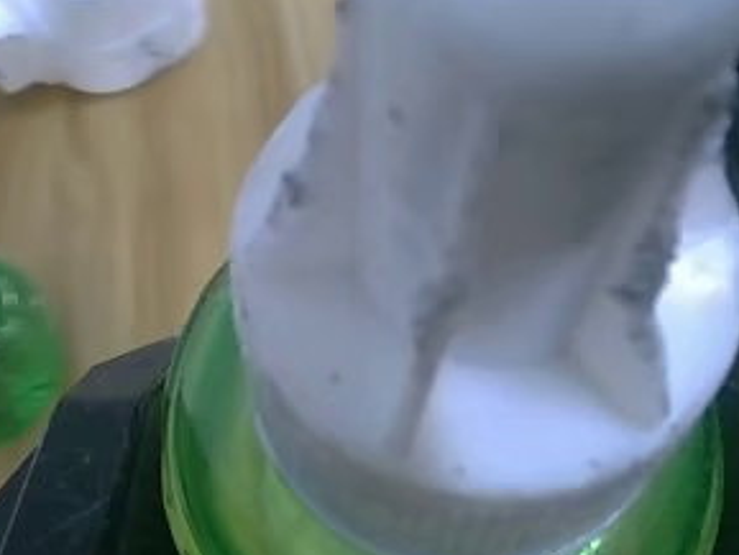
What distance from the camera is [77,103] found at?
32.3 cm

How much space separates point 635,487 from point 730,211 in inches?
0.69

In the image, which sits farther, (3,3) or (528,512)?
(3,3)

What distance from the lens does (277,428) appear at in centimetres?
6.1

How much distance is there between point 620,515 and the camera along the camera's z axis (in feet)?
0.216

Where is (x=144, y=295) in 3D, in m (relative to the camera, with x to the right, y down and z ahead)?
(-0.063, 0.005, 0.282)

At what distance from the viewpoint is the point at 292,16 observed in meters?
0.349

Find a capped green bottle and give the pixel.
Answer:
[464, 336]

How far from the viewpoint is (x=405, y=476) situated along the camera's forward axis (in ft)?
0.184

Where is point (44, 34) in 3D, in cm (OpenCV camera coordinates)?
(-9.9, -7.4, 30.2)

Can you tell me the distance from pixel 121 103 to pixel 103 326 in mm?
85

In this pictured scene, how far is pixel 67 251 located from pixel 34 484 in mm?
233

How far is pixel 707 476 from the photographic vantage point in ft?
0.240

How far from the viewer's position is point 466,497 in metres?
0.056

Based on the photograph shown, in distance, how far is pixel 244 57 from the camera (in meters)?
0.337

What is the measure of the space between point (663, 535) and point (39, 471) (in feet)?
0.142

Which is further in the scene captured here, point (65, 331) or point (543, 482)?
point (65, 331)
